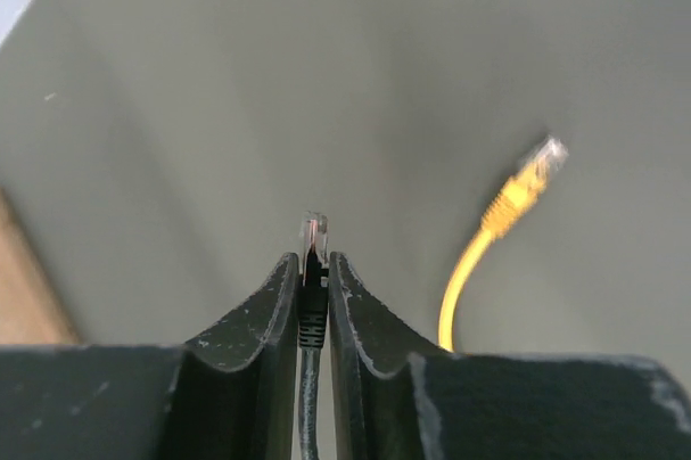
> Does the yellow plug at <520, 192> have to move farther from or closer to the camera to get to the wooden board at <11, 306>?
farther
> From the camera's view, compared with the wooden board at <11, 306>, is the yellow plug at <520, 192> right or left?
right
> vertically in the picture, does the yellow plug at <520, 192> go down or up to reach the wooden board at <11, 306>?
down
